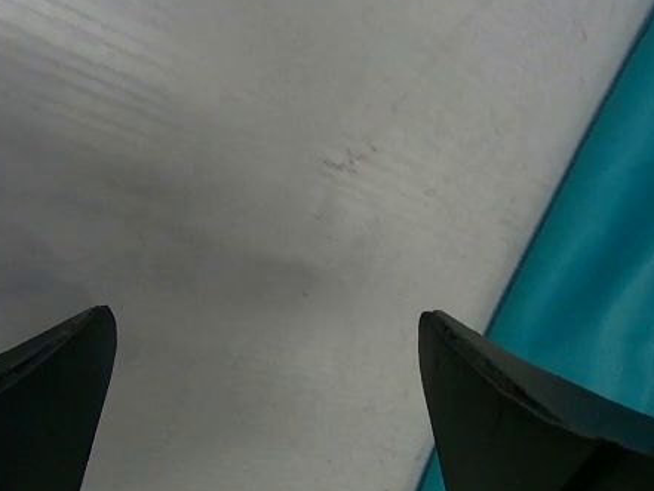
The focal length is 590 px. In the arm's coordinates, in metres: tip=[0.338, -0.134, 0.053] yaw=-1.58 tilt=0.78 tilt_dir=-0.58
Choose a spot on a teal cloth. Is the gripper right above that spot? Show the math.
Teal cloth: at (647, 263)
Where the gripper would land: (217, 282)
Gap right in the picture ≈ 0.178 m
Gap up in the picture ≈ -0.010 m (measured parallel to the ground, though from here the point appears above the landing spot)
Picture right, in the arm's axes = (cos(yaw), sin(yaw)) = (cos(-1.58), sin(-1.58)) = (-0.009, -1.000)
Picture up, in the arm's axes = (-sin(yaw), cos(yaw)) = (1.000, -0.009)
Move = gap right * picture right + gap up * picture up = 0.178 * (-0.009, -1.000) + (-0.010) * (1.000, -0.009) = (-0.012, -0.178) m
Goal = tip + move = (0.338, -0.134) + (-0.012, -0.178) = (0.326, -0.312) m
Distance to move = sqrt((-0.012)^2 + (-0.178)^2) = 0.178 m
Lined up (within 0.02 m)? 0.178 >= 0.02, so no
